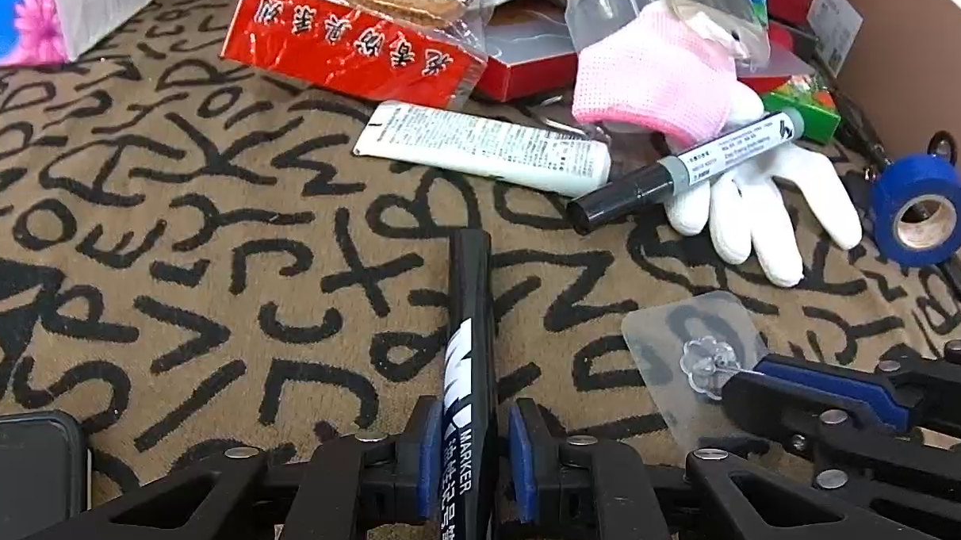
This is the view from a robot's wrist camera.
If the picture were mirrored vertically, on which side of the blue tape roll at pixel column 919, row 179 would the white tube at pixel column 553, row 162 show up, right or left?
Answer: left
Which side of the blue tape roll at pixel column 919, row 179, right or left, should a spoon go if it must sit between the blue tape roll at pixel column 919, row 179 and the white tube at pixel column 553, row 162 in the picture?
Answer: left
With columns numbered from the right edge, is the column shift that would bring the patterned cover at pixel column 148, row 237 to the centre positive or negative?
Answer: negative
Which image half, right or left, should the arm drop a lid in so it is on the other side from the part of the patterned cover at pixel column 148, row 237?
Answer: right
